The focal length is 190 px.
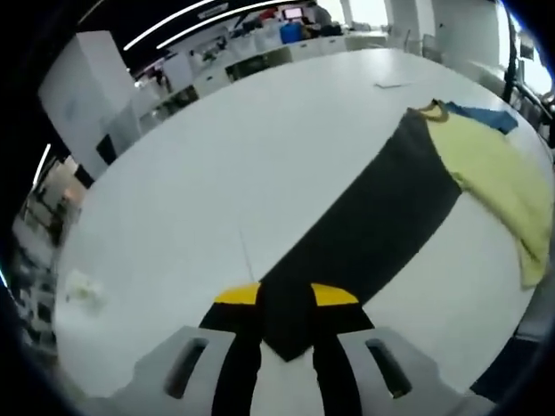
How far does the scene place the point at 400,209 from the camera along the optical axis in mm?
191

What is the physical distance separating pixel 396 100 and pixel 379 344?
1.593 feet

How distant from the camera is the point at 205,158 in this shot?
381 mm

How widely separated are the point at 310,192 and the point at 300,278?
112 mm

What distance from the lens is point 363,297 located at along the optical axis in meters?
0.153

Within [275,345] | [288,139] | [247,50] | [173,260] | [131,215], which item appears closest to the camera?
[275,345]

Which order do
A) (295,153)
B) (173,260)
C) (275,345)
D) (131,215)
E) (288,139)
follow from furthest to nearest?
(131,215), (288,139), (295,153), (173,260), (275,345)

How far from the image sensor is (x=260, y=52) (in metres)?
1.632

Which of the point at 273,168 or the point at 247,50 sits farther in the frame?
the point at 247,50

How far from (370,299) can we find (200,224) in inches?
9.68

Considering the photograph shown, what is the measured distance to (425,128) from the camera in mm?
251

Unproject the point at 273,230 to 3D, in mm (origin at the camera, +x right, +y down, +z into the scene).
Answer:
(-4, 27, 228)

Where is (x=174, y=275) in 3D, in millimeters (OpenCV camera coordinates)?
(-148, 97, 229)

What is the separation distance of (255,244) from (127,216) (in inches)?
14.83

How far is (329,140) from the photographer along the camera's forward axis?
0.298 metres

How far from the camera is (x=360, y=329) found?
0.061 m

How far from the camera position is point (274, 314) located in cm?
16.8

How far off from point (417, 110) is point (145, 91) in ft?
8.111

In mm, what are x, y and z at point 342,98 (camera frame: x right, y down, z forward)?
(155, -265, 383)

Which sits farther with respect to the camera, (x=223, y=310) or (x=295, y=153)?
(x=295, y=153)

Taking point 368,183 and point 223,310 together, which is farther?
point 368,183

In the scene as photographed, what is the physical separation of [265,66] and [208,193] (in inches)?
125.04

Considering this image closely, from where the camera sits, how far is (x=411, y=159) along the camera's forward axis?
0.741 feet
